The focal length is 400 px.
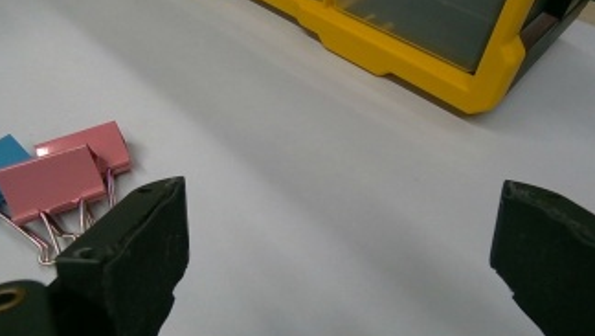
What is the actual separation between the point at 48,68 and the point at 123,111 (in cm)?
8.0

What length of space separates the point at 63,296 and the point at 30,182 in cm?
15.4

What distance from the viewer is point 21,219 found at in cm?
19.0

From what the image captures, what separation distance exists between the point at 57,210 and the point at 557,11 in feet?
1.00

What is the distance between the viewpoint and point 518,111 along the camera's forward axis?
0.25 m

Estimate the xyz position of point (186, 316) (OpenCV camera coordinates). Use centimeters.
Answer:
(-4.8, 6.4, 17.1)

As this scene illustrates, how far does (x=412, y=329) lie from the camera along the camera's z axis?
0.17 m

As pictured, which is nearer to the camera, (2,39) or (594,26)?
(2,39)

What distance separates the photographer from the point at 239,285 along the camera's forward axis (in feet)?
0.59

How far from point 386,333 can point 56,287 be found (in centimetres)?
13.6

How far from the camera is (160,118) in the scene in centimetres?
25.0

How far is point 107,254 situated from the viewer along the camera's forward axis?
6.4 cm

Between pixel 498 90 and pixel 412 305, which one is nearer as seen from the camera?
pixel 412 305

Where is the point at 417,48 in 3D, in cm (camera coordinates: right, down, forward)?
(7.7, -7.7, 25.6)

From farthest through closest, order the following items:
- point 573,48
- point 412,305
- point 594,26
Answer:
point 594,26, point 573,48, point 412,305

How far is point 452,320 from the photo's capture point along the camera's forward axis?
16.9 centimetres

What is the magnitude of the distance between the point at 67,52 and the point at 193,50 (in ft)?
0.31

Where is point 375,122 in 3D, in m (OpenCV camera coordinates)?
(0.048, -0.028, 0.247)

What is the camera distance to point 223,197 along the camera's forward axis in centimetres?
21.1

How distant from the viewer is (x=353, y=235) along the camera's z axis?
7.69 inches

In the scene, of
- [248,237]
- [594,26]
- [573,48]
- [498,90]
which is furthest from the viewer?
[594,26]

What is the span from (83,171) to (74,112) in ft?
0.25

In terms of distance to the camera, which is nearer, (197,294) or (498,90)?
(197,294)
